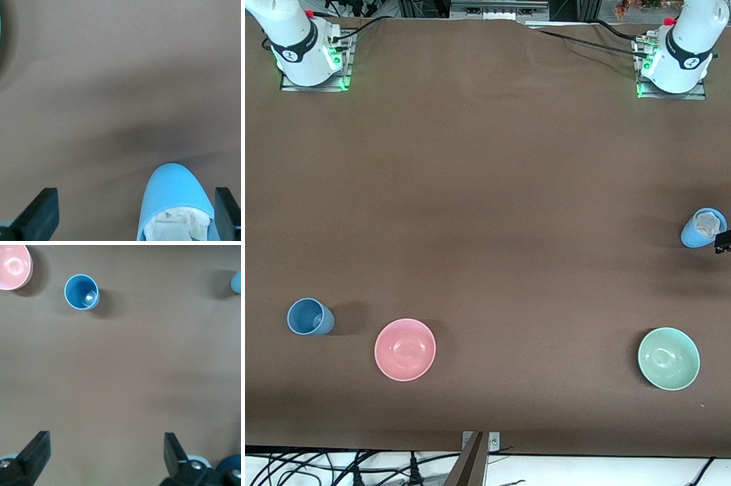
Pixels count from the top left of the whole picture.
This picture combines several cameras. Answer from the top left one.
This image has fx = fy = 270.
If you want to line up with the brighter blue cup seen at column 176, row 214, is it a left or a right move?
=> Right
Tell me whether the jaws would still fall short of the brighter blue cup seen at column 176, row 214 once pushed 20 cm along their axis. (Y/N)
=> N
